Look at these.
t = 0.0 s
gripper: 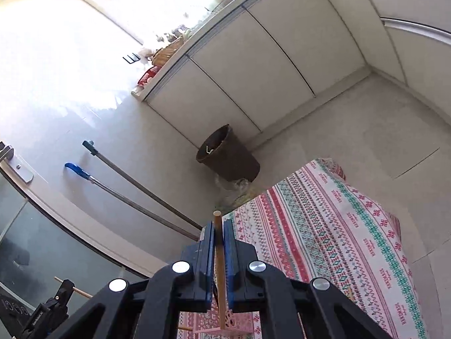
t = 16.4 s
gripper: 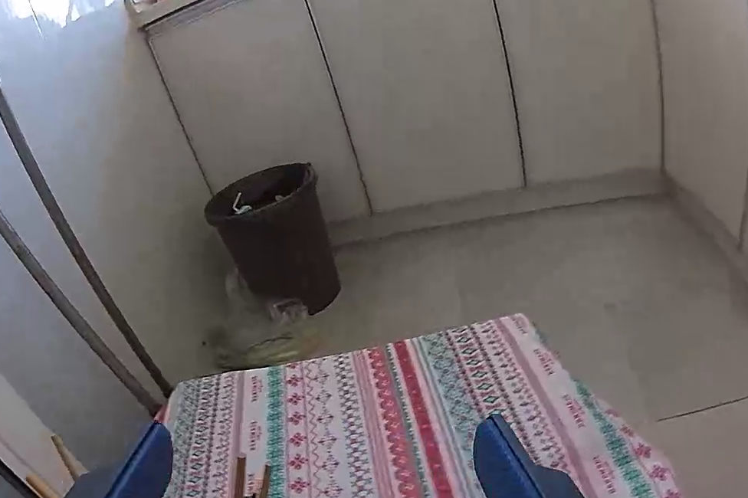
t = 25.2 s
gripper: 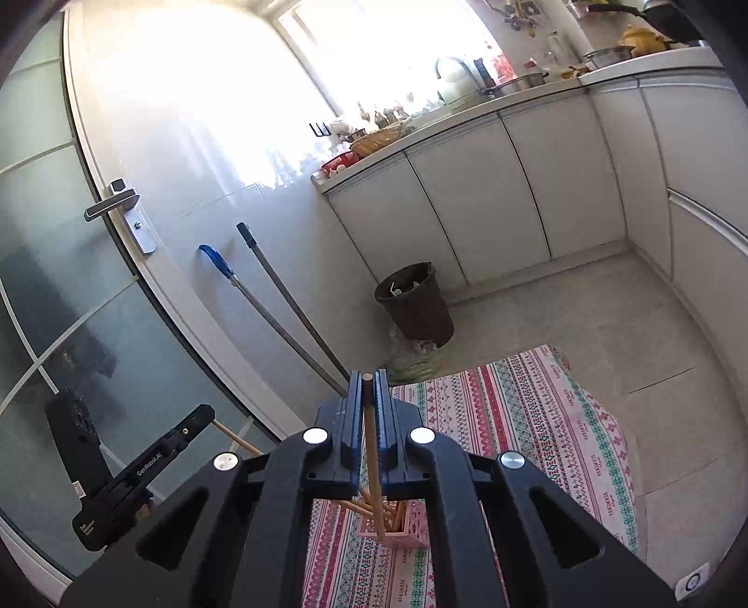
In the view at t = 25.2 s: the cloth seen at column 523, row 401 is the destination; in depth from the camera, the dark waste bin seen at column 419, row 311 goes closer
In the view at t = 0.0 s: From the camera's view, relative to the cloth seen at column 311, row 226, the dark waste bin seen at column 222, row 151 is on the left.
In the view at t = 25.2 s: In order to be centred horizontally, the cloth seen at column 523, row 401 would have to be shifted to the left.
